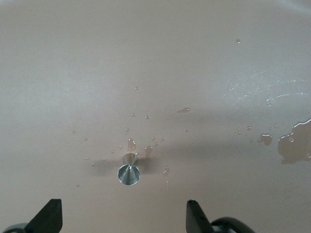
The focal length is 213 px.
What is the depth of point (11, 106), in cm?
55.3
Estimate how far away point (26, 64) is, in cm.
53.9
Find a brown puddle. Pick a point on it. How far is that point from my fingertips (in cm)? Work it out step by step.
Where the fingertips would meet: pixel (124, 211), depth ≈ 16.4 cm
Brown puddle: pixel (294, 141), depth ≈ 56.7 cm
Forward = object depth - fingertip depth = 56.7 - 16.4 = 40.3 cm
Right of the fingertips ≈ 43.5 cm
Down from the fingertips ≈ -3.5 cm
Straight-line distance = sqrt(forward^2 + right^2 + down^2) = sqrt(40.3^2 + 43.5^2 + (-3.5)^2) = 59.4 cm
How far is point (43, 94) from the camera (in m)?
0.55
